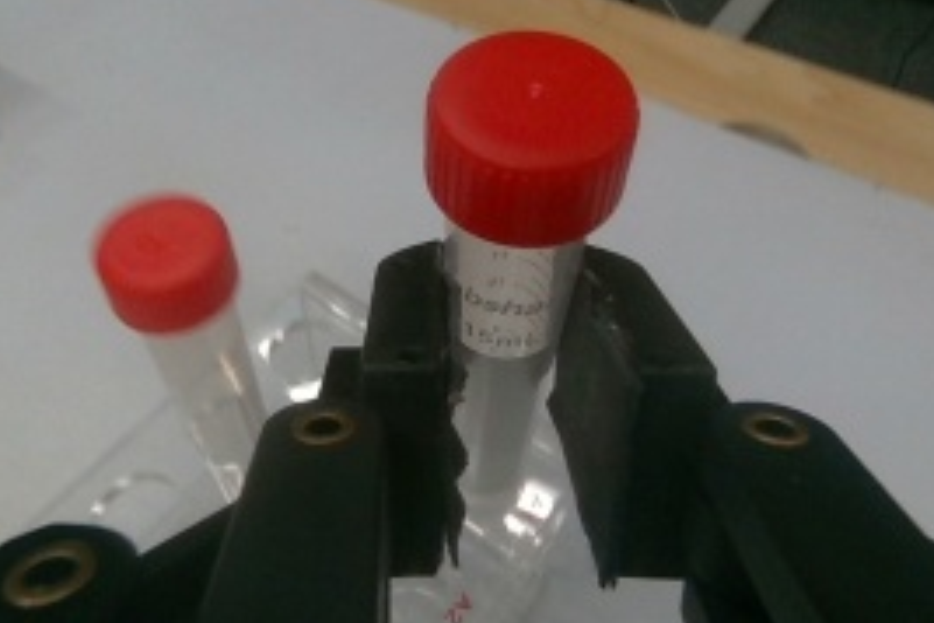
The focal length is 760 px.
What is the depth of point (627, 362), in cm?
7.5
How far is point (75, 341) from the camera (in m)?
0.255
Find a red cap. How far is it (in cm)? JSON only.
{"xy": [529, 110], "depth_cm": 6.0}
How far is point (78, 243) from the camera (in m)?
0.283
